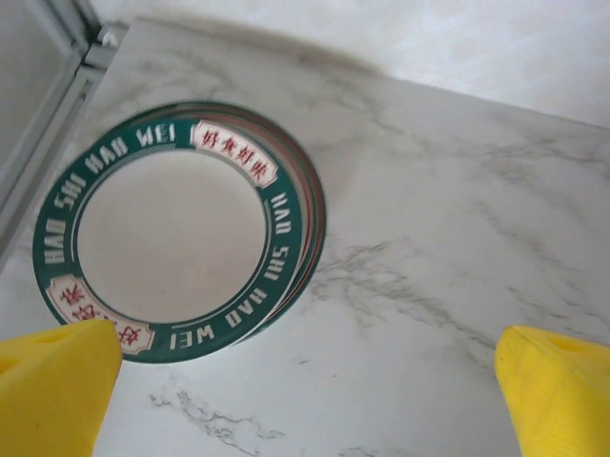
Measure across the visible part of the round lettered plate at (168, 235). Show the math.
Physical size ≈ 18.0 cm
Edges: (61, 175), (282, 300)
Apparent size = √((282 − 61)² + (300 − 175)²) = 254 px
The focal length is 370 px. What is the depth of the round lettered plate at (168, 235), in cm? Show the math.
Depth = focal length × physical size / apparent size = 370 × 18.0 / 254 = 26.2 cm
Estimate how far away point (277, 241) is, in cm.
26.8
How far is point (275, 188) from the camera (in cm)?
28.1
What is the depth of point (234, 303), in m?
0.25
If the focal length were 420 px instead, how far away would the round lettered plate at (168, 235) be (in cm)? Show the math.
Depth = focal length × physical size / apparent size = 420 × 18.0 / 254 = 29.8 cm
